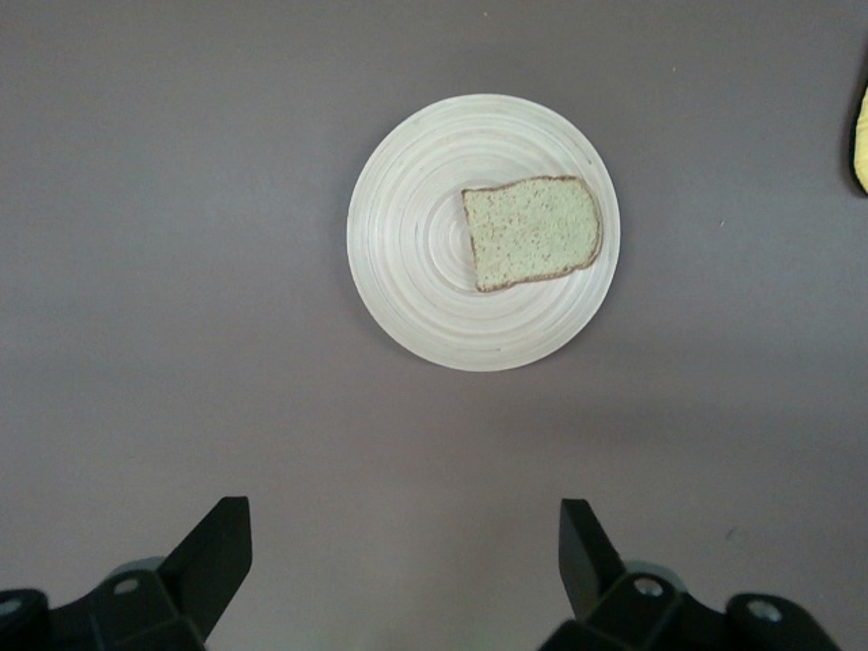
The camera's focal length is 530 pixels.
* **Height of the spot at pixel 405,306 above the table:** 0.017 metres
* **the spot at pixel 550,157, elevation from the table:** 0.026 metres
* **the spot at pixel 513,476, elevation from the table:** 0.000 metres
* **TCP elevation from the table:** 0.474 metres
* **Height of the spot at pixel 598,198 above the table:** 0.031 metres
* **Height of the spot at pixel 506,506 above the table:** 0.000 metres
